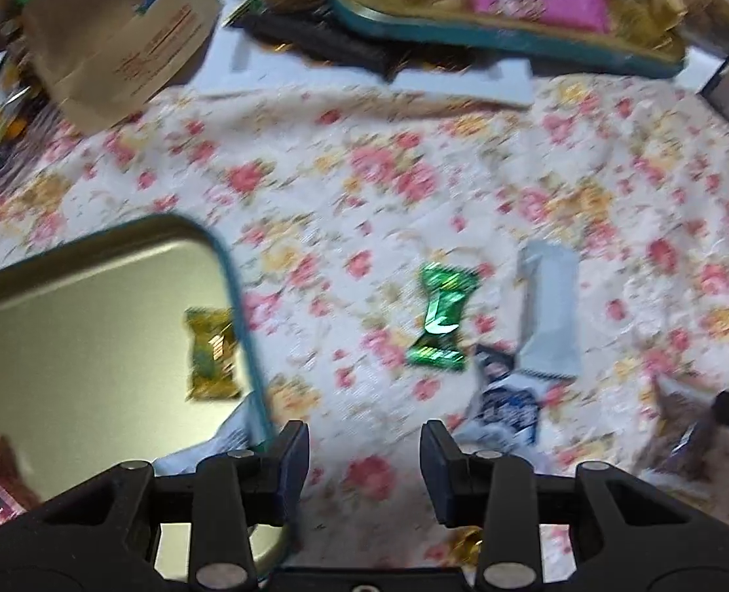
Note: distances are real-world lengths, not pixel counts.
Going straight from the point at x=301, y=150 to the point at x=615, y=526 covers 289 mm.
The point at x=147, y=377 sits 263 mm from the camera.
distance from the point at x=147, y=377 to the point at x=257, y=309 is roughly 78 mm
